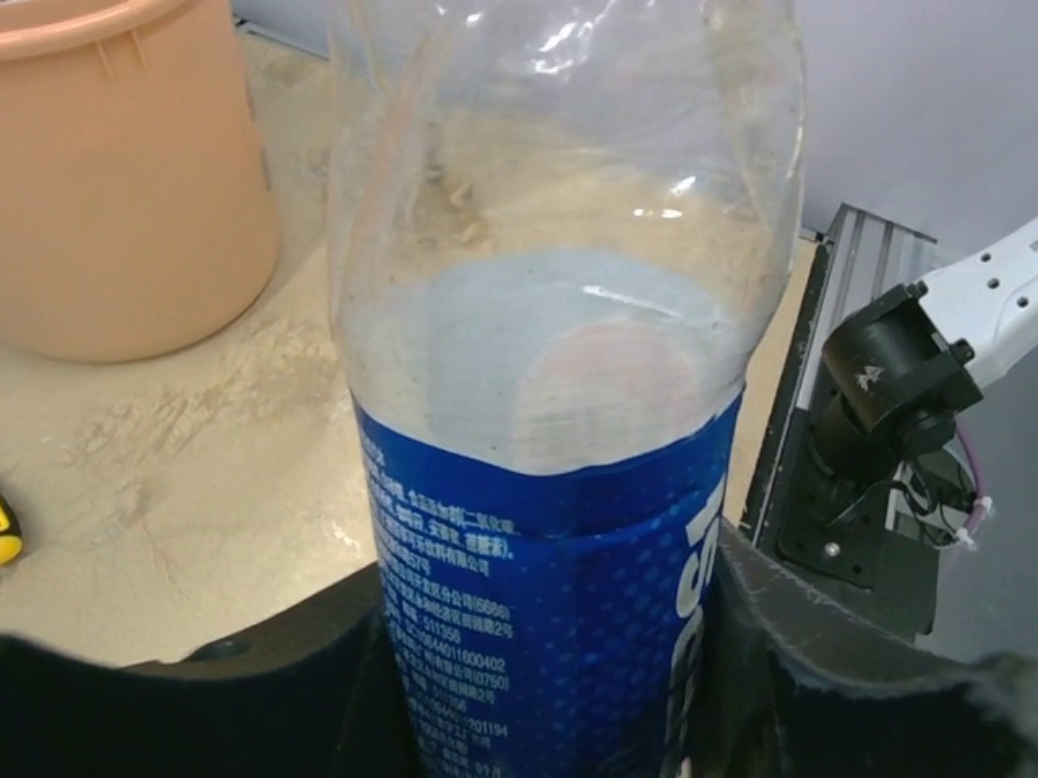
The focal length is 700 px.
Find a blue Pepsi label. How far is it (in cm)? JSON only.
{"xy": [549, 568], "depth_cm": 7.6}
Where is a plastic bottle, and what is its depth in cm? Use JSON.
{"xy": [586, 365], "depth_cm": 7.3}
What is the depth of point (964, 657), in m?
0.447
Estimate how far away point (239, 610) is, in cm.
39.8
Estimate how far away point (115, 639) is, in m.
0.379
